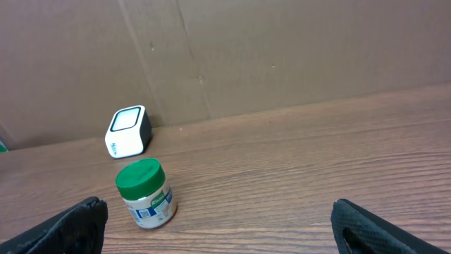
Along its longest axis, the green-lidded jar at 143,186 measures 3.9 in.
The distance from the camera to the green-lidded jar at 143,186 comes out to 11.9 in.
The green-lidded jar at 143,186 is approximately 2.5 in in width.
